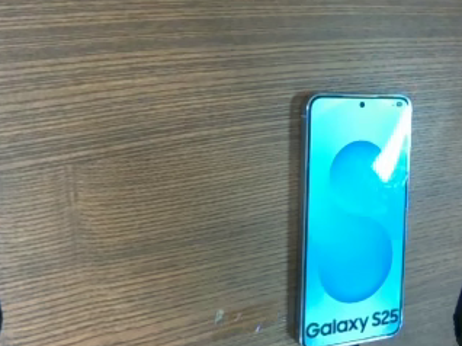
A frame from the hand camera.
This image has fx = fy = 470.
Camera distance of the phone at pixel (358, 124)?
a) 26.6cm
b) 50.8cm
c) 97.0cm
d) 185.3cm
a)
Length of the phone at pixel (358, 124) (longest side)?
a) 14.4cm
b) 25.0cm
a)
